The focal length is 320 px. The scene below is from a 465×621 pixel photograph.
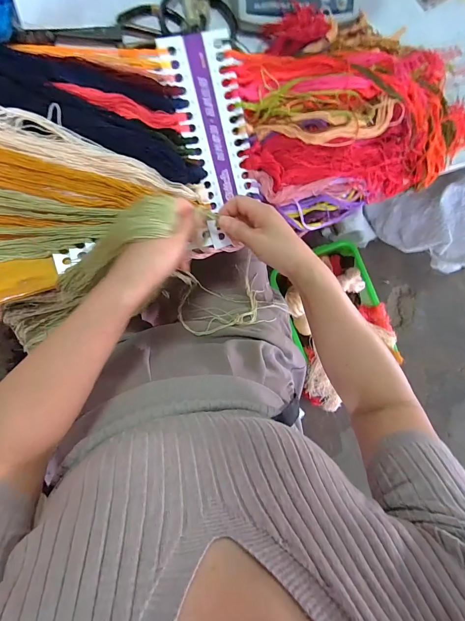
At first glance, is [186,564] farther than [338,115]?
No

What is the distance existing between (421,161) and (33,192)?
0.541 meters

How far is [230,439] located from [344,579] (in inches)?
5.32

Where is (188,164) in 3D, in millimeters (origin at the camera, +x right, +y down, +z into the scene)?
(-54, -181, 397)

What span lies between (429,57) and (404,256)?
2.596 feet

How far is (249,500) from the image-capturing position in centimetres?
23.8

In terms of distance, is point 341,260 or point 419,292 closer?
point 341,260

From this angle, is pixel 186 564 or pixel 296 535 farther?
pixel 296 535

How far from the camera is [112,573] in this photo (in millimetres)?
185

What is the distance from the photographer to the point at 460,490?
263mm

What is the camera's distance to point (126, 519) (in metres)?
0.218

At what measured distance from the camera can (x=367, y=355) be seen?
0.385 meters

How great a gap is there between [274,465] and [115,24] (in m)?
0.589

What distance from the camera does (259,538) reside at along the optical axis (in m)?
0.210

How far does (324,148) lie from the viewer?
0.438m

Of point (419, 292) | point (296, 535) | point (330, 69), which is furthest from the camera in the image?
point (419, 292)

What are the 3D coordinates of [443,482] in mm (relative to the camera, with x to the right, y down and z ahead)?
(178, 145, 269)

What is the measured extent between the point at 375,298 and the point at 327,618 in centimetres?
97.5

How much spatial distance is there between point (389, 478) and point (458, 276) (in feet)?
4.287

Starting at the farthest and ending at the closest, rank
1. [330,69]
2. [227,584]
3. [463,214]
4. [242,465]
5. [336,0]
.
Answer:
[463,214], [336,0], [330,69], [242,465], [227,584]

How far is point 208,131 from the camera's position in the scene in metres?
0.401

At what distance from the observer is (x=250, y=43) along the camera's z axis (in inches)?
18.71

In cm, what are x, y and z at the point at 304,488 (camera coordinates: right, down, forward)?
(5.7, 14.1, 25.2)
